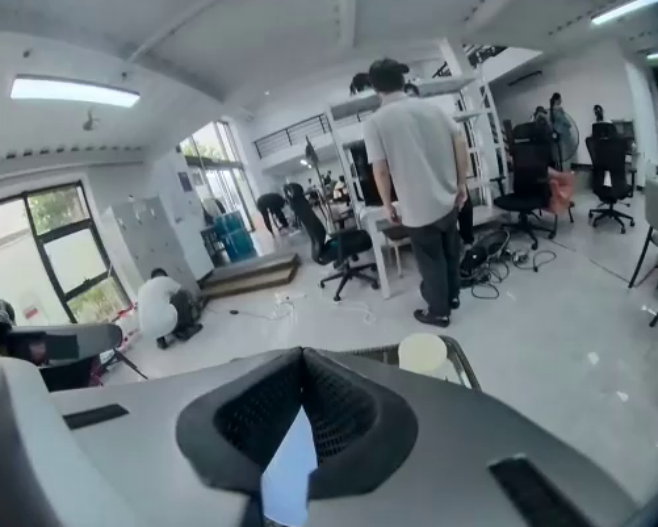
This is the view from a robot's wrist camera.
The camera is separated from the spot at (210, 277) by 3.1 meters.
The range from the camera to the spot at (202, 125) is 2.3 meters.
The distance from the camera to the spot at (170, 266) is 2.4 meters.
Weighing the spot at (160, 243) against the spot at (373, 292) for camera distance, the nearer is the spot at (373, 292).
The spot at (170, 266) lies at a distance from the spot at (373, 292) of about 2.8 meters.
The image puts the spot at (201, 285) at a depth of 3.0 meters.
The spot at (166, 116) is at a depth of 1.8 meters.
